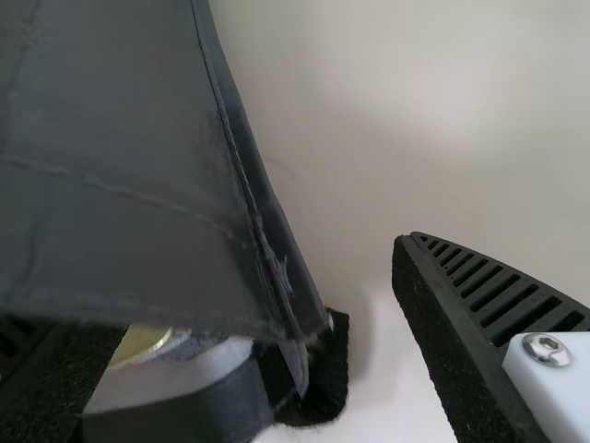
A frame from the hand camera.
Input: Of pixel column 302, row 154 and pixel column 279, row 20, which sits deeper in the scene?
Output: pixel column 279, row 20
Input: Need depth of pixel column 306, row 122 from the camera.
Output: 189 millimetres
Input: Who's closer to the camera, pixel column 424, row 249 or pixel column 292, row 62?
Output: pixel column 424, row 249
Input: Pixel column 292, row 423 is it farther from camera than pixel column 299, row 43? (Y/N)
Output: N
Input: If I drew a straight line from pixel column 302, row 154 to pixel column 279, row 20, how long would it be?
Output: 92 millimetres
